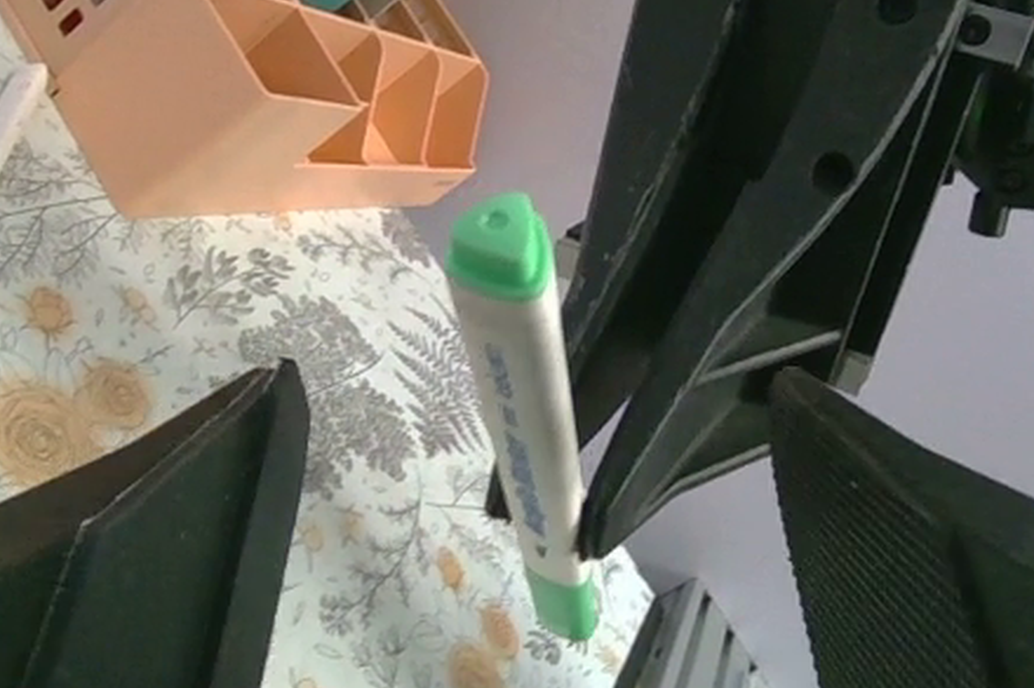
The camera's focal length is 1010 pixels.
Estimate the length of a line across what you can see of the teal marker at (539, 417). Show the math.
Real span ≈ 1.2 cm
Edge pixels: (488, 425), (571, 413)
Apparent span = √((571 − 488)² + (425 − 413)²) = 84 px
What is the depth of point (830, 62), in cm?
18.7
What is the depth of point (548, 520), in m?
0.16
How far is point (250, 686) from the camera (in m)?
0.12
